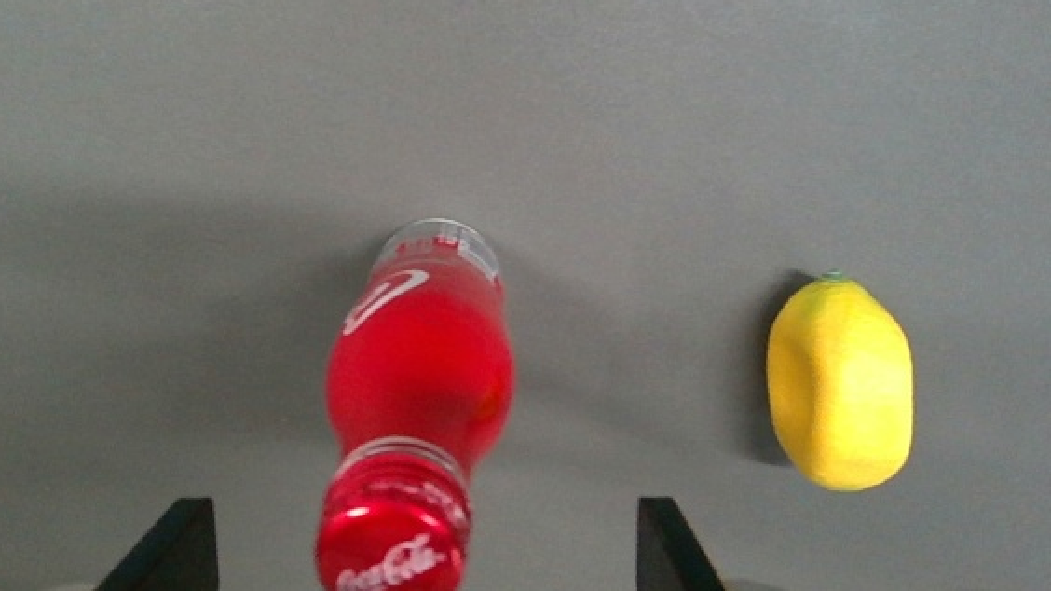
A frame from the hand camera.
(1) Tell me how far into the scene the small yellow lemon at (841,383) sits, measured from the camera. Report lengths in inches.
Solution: The depth is 10.2 in.
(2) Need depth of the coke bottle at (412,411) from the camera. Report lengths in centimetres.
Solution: Depth: 14.7 cm.
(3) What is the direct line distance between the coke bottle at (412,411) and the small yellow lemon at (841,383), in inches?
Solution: Around 7.4 in, point to point.
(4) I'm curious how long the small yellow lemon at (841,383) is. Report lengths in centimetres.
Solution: Looks like 8.2 cm.
